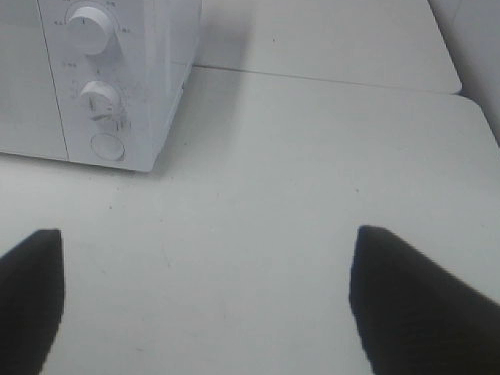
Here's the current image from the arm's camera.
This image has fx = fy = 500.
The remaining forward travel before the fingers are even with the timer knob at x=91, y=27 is 32.1 centimetres.
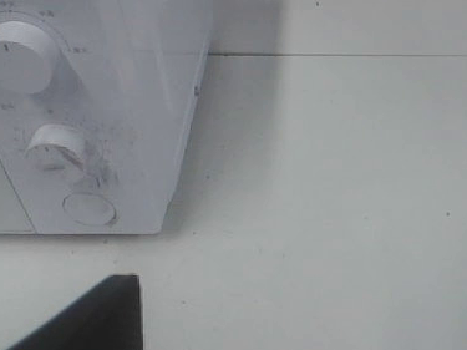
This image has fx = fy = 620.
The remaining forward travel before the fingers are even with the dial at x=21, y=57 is 23.0 centimetres.
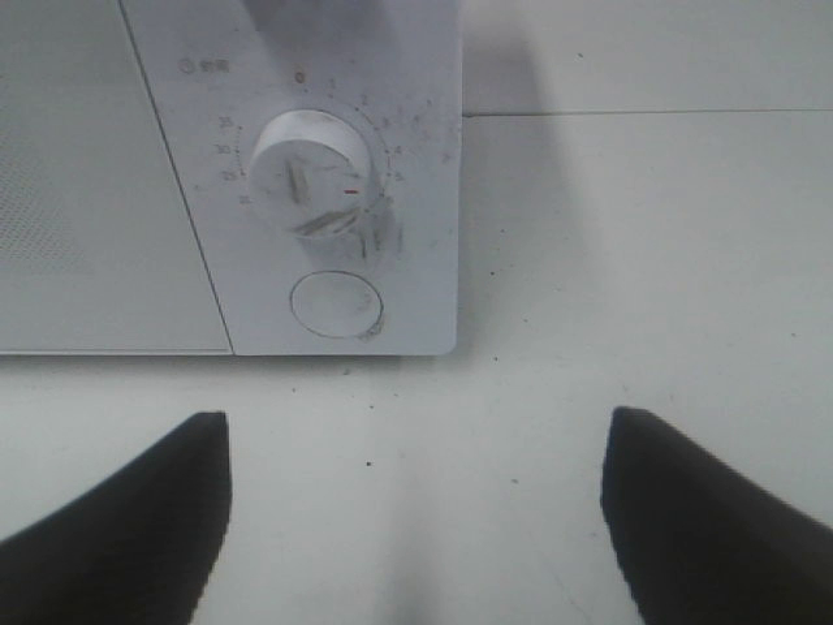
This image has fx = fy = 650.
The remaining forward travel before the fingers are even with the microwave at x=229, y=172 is 11.6 centimetres.
